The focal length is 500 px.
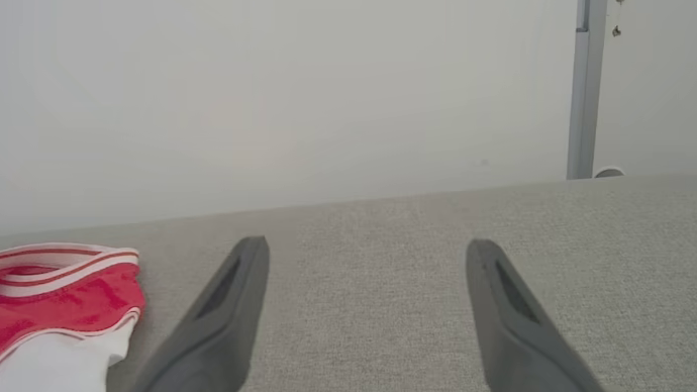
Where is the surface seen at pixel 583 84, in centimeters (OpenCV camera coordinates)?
(27.4, -13.0, 56.6)

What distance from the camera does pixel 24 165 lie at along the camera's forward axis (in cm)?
58.6

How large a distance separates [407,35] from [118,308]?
1.232 ft

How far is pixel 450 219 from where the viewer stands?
38.1 cm

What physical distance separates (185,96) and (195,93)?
1.2 centimetres

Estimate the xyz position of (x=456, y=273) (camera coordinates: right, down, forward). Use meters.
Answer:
(0.068, 0.048, 0.316)

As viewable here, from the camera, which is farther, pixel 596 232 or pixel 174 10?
pixel 174 10

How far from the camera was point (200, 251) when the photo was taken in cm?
38.3

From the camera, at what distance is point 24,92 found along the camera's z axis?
1.791 feet

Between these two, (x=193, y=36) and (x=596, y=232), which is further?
(x=193, y=36)

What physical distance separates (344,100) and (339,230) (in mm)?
209

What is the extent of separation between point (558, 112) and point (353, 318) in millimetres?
389

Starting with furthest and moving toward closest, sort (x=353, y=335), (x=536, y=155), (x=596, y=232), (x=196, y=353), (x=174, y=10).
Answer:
(x=536, y=155), (x=174, y=10), (x=596, y=232), (x=353, y=335), (x=196, y=353)

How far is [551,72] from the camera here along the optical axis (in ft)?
1.753

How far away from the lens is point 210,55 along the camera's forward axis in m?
0.527

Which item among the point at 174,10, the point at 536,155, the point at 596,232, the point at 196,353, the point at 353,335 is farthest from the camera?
the point at 536,155

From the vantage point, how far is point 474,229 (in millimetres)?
361

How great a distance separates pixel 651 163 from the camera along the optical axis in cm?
62.7

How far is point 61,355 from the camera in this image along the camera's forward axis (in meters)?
0.255

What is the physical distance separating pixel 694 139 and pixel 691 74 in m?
0.088

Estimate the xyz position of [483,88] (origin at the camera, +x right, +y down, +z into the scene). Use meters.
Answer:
(0.150, -0.119, 0.542)

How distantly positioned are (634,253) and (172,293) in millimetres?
299

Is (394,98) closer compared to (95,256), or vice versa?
(95,256)
